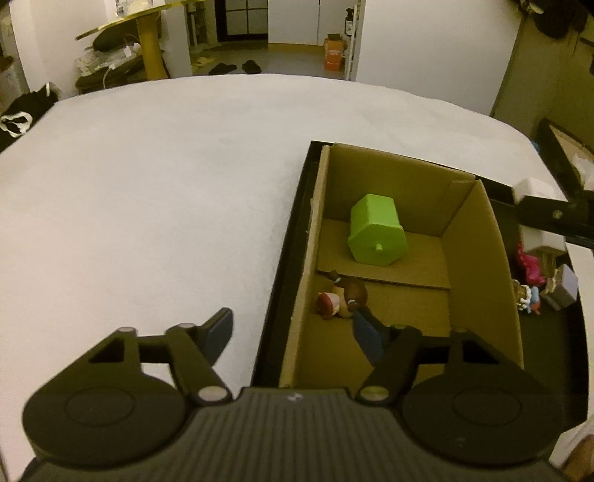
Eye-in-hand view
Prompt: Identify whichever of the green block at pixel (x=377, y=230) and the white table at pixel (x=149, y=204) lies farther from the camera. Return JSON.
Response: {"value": "white table"}

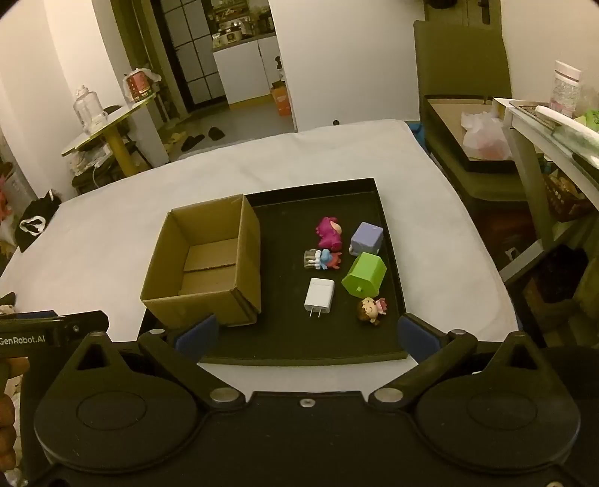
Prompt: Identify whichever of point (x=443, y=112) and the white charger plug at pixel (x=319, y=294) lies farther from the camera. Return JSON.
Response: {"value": "point (x=443, y=112)"}

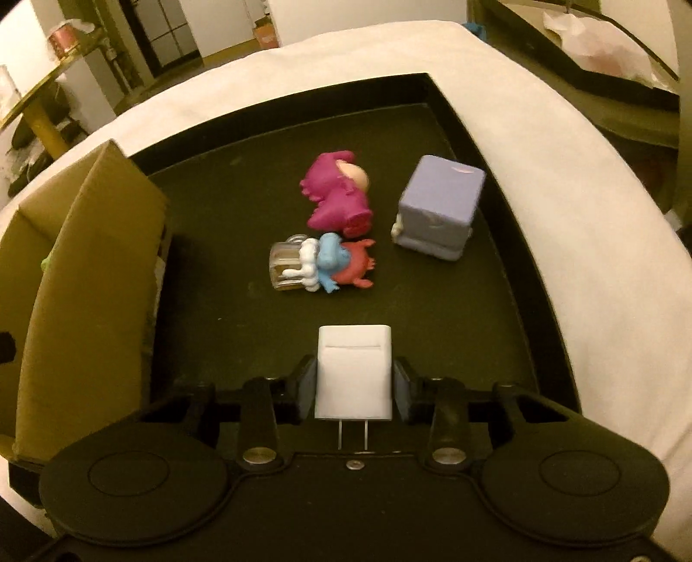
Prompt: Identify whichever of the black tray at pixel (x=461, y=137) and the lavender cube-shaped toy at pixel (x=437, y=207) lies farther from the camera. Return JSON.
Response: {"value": "black tray"}

